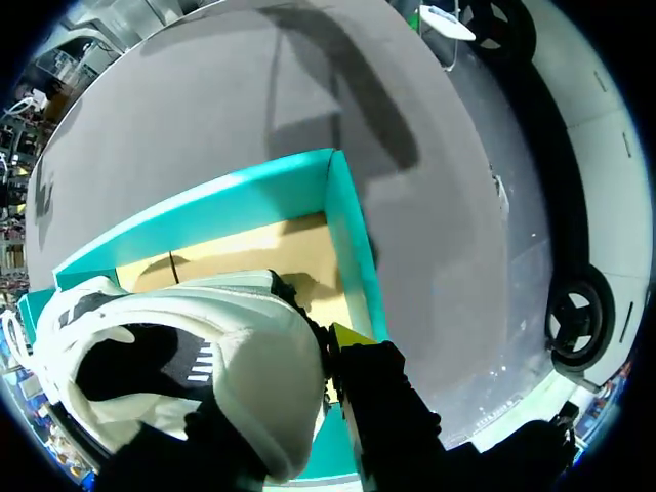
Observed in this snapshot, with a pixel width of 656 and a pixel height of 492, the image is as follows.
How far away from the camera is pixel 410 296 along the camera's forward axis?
0.261m

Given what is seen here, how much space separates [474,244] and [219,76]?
0.471 meters

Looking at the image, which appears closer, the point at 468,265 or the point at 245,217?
the point at 245,217

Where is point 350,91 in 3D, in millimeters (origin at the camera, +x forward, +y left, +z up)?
(247, -41, 215)

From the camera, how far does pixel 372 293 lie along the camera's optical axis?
12.0 centimetres

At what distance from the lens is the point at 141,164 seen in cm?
24.2

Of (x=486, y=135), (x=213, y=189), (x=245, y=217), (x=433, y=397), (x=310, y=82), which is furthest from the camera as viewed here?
(x=486, y=135)

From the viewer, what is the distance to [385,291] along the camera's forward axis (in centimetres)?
25.9

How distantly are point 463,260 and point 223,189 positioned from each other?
11.98 inches

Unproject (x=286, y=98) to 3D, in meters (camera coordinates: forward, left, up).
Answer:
(0.245, 0.047, 0.200)

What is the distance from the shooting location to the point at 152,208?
111 mm

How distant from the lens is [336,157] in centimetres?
11.4

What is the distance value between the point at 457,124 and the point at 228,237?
37.6 centimetres

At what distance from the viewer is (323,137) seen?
249 mm

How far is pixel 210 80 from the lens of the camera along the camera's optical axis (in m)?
0.240

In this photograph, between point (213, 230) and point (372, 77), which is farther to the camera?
point (372, 77)

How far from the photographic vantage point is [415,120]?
251 millimetres

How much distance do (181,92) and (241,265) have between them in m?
0.312

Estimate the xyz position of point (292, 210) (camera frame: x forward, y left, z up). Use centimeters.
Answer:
(20.9, 2.7, 3.4)

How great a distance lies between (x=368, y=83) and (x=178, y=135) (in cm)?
29.1

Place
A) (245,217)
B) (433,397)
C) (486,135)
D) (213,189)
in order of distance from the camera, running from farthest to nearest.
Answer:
(486,135)
(433,397)
(245,217)
(213,189)

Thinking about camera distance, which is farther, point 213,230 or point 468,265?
point 468,265

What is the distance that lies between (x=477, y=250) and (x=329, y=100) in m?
0.300
